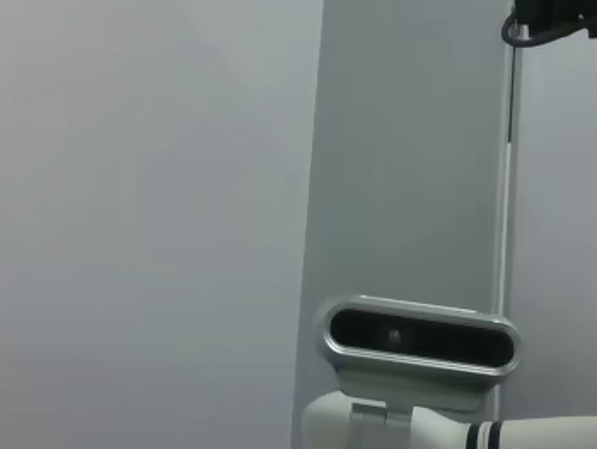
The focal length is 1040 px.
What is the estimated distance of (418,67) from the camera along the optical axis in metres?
1.54

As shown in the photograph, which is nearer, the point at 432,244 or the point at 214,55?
the point at 214,55

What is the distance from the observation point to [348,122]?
1563mm

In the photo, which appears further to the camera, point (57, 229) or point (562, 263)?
point (562, 263)

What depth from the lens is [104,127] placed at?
890 mm

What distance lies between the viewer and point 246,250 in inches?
35.02

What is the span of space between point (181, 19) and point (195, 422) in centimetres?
35.1

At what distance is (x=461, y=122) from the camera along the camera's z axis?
4.897 ft

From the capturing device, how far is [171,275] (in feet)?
2.87

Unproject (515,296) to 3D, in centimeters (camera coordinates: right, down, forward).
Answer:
(29.5, 9.8, 142.0)

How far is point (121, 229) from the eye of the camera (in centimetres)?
87.6

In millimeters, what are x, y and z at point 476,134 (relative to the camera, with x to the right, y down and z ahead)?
(252, -128, 1479)

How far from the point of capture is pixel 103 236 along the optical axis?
2.862 ft

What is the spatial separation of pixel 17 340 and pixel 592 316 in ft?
2.75

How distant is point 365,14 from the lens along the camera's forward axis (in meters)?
1.60

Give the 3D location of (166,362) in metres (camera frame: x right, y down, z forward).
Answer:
(-0.110, 0.115, 0.860)

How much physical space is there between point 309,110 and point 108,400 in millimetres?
306

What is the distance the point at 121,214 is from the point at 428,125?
2.392ft

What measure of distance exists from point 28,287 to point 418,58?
33.53 inches

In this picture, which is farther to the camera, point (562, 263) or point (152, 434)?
point (562, 263)

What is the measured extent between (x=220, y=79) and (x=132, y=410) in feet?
0.97
